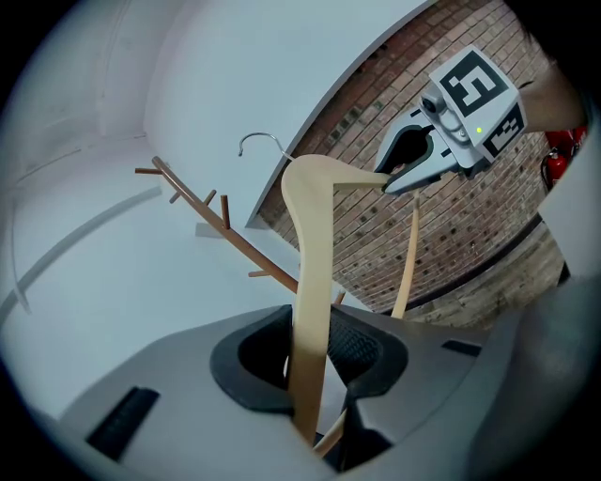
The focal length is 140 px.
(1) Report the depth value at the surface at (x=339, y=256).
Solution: 930 millimetres or so.
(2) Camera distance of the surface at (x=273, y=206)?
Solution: The depth is 905 millimetres.
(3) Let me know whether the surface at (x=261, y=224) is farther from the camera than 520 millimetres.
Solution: Yes
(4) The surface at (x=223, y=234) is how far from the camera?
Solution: It's roughly 348 millimetres from the lens.
